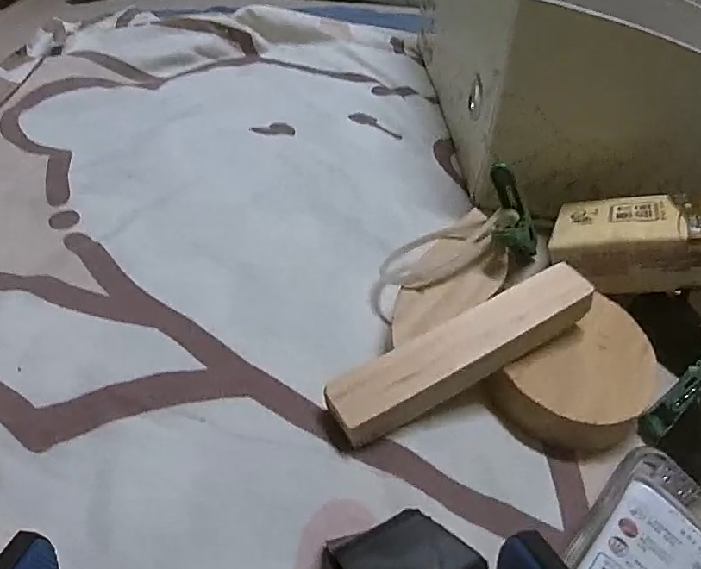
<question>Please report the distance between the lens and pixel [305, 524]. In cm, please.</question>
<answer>12.6</answer>
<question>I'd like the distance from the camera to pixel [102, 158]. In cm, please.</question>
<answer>24.4</answer>
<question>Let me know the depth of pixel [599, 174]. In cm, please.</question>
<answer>24.8</answer>
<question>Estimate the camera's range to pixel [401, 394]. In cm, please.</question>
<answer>14.7</answer>
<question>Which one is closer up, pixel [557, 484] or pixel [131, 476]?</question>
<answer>pixel [131, 476]</answer>
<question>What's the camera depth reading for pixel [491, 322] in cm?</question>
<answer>16.1</answer>
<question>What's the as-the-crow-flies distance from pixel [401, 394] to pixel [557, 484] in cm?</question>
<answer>5.8</answer>
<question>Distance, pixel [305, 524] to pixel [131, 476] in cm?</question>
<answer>4.9</answer>
